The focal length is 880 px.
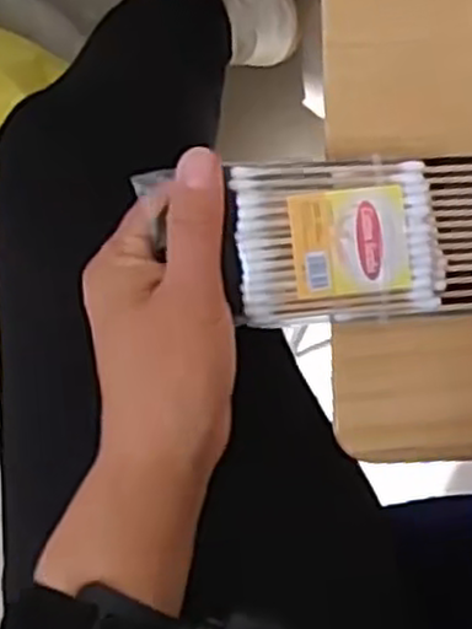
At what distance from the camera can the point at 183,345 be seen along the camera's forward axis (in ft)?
1.028

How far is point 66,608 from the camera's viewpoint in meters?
0.298

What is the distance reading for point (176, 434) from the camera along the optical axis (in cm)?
31.1

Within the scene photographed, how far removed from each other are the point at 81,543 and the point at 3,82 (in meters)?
0.414

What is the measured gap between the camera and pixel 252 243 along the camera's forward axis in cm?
32.3

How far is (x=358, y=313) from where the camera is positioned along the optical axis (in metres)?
0.332

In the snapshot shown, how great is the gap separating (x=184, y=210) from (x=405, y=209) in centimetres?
8.1

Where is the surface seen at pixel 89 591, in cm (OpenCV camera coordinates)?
(-4.8, 9.0, 30.1)

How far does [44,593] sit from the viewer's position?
0.992 ft

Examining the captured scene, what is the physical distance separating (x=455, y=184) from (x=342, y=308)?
0.212ft

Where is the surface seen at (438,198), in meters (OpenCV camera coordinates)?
(0.078, -0.045, 0.329)

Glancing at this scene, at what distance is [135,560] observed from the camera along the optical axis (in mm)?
303

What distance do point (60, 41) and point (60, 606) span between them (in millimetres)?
639

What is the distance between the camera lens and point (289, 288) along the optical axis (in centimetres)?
32.6

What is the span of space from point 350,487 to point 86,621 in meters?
0.167

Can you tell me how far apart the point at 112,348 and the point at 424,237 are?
122 millimetres

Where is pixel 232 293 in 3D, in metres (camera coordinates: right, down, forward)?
(-0.001, -0.008, 0.327)

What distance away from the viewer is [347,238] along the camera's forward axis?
32.3 centimetres
